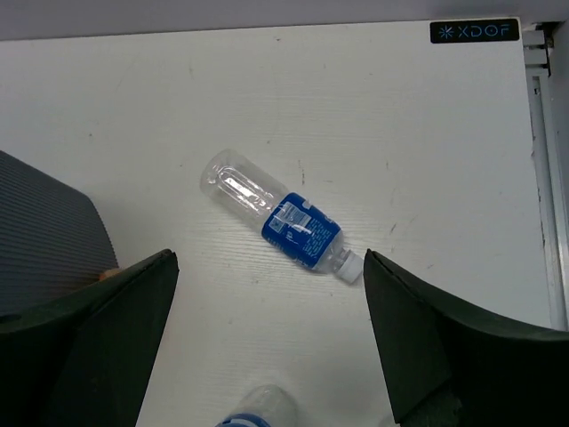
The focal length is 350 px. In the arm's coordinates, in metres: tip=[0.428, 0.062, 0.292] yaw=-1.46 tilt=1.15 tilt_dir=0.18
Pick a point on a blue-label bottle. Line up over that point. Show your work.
Blue-label bottle: pixel (276, 218)
Going straight down, the gripper lands at: (313, 292)
Gap right in the image ≈ -0.035 m
Gap up in the image ≈ 0.075 m
Image right, in the arm's axes = (cos(yaw), sin(yaw)) = (cos(-1.46), sin(-1.46)) = (0.111, -0.994)
Image up, in the arm's axes = (-sin(yaw), cos(yaw)) = (0.994, 0.111)
Move = gap right × image right + gap up × image up = -0.035 × (0.111, -0.994) + 0.075 × (0.994, 0.111) = (0.071, 0.043) m
Goal = tip + move = (0.428, 0.062) + (0.071, 0.043) = (0.499, 0.105) m
Distance to move = √(0.071² + 0.043²) = 0.083 m
Lined up already (within 0.02 m)? 0.083 ≥ 0.02, so no
